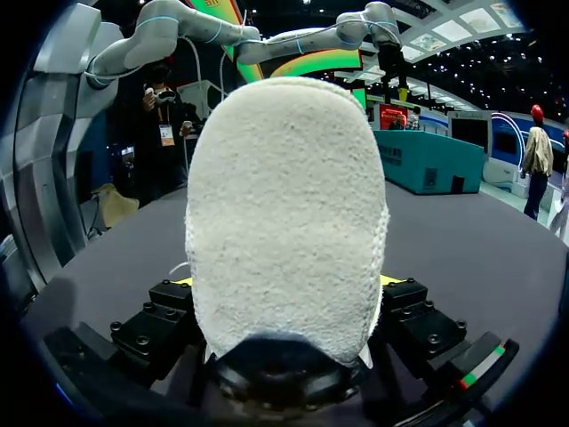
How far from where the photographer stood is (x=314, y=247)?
4.8cm

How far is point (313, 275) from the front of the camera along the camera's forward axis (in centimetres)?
4.7

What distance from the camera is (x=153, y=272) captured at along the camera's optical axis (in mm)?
146

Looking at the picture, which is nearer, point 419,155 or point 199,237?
point 199,237

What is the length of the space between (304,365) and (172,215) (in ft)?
1.073

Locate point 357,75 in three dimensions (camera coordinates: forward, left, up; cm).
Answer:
(595.8, -280.8, 524.5)

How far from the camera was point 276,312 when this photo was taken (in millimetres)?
47

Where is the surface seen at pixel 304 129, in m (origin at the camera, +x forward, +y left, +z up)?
(0.049, -0.004, 0.021)

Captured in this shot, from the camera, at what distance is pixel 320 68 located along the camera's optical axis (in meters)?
5.718

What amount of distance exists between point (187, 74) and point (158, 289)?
615.3cm

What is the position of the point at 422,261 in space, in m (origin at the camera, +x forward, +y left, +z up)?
(0.150, -0.137, -0.058)

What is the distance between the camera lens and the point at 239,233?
50mm

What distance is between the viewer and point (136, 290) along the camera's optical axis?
11.8cm

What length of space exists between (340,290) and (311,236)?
0.018 metres

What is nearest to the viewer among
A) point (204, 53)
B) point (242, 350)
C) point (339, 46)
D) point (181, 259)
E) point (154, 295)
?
point (242, 350)

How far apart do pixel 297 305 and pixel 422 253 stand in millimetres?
188

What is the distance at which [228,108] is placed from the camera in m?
0.052

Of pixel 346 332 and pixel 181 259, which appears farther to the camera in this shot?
pixel 181 259

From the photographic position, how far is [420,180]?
339 mm

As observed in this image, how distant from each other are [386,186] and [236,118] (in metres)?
0.452

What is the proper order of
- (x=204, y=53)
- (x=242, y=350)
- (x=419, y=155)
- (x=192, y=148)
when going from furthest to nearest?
(x=204, y=53)
(x=192, y=148)
(x=419, y=155)
(x=242, y=350)

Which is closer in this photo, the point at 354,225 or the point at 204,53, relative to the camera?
the point at 354,225
